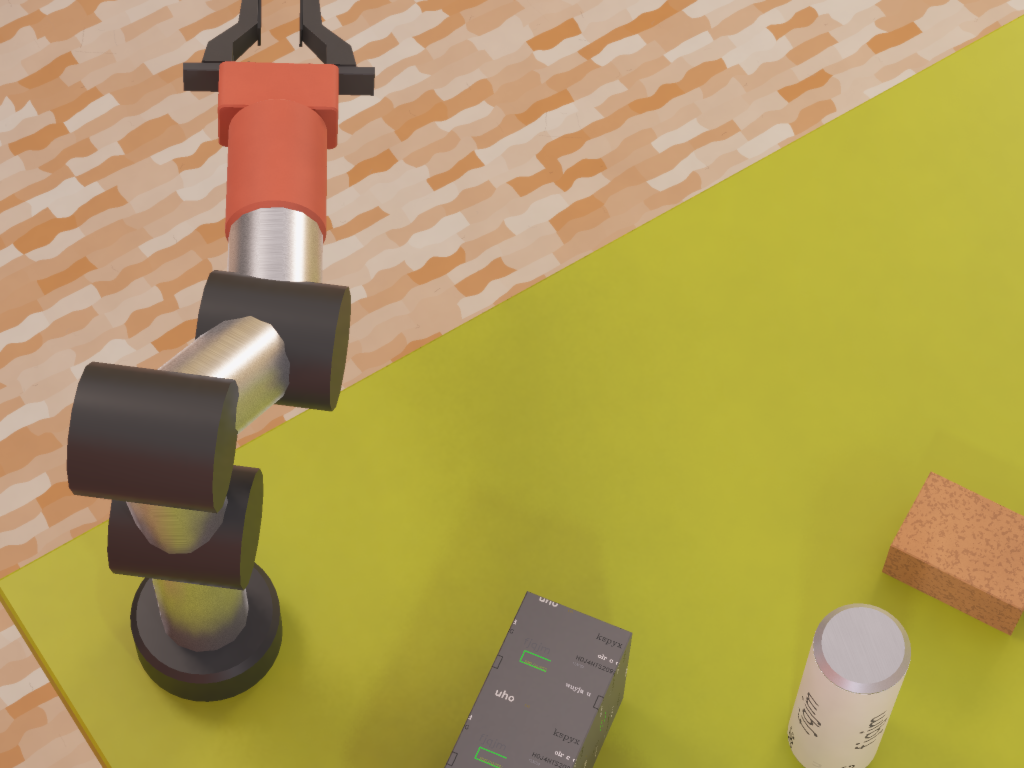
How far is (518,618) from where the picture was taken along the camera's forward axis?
1470 mm

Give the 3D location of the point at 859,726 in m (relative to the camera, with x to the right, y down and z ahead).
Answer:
(0.192, 0.189, 1.455)

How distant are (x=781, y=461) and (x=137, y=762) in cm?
43.2

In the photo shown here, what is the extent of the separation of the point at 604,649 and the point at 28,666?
98.4cm

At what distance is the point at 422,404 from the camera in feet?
5.395

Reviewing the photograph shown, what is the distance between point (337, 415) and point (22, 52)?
3.705ft

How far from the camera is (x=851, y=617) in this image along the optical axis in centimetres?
143.2

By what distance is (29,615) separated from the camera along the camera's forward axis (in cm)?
156.9

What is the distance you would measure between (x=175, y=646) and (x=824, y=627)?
1.233 ft

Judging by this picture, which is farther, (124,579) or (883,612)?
(124,579)

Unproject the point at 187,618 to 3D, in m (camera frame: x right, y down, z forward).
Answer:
(-0.182, 0.132, 1.482)

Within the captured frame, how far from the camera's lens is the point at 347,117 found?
2.611 metres

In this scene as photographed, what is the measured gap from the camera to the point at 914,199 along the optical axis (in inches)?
67.99

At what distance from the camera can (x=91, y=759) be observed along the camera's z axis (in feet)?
7.465

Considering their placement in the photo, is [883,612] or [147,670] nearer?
[883,612]

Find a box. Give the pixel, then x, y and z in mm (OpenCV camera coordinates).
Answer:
(962, 553), at (266, 100, 1559)

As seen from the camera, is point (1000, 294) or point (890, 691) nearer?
point (890, 691)

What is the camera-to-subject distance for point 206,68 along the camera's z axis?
4.882ft
